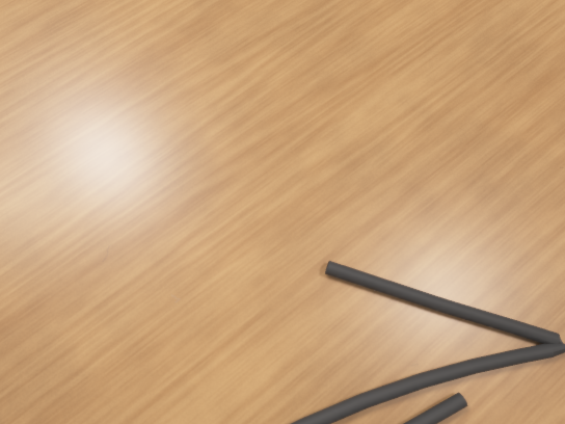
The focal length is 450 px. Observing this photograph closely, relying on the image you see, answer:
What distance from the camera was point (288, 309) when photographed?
0.202m

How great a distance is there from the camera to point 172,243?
208 mm

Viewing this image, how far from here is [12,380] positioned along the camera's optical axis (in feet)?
0.610

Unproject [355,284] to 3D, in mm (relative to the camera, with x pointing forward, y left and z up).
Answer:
(208, -34, -33)

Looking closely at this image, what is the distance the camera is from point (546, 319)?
0.209m

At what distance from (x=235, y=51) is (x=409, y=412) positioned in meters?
0.194

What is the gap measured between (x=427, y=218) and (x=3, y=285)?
0.196 meters

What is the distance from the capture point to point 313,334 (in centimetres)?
20.0

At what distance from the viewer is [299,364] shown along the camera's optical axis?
196 millimetres

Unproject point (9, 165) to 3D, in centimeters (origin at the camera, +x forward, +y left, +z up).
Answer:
(21.4, 12.9, 2.2)

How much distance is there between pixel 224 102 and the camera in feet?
0.758

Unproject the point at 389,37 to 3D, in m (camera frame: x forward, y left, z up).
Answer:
(0.249, -0.058, 0.094)

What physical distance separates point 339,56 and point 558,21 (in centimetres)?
12.8

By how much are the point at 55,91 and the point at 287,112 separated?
11.6 cm

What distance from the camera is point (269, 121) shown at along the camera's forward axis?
23.0 cm

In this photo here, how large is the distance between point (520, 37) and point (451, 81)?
0.168ft

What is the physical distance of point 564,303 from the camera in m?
0.211
